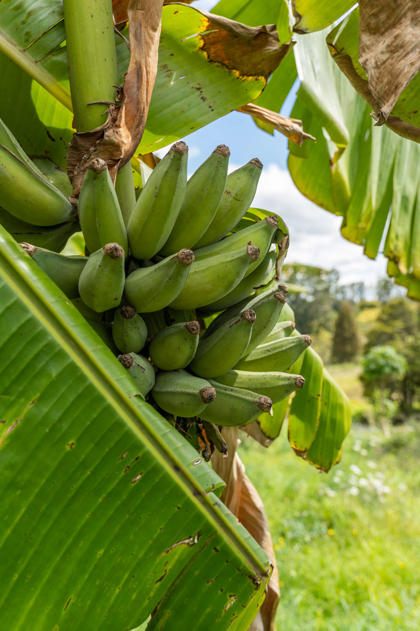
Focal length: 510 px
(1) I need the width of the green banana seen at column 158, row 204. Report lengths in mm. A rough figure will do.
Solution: Approximately 42 mm.
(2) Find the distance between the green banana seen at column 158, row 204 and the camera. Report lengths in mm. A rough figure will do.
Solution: Close to 495 mm.
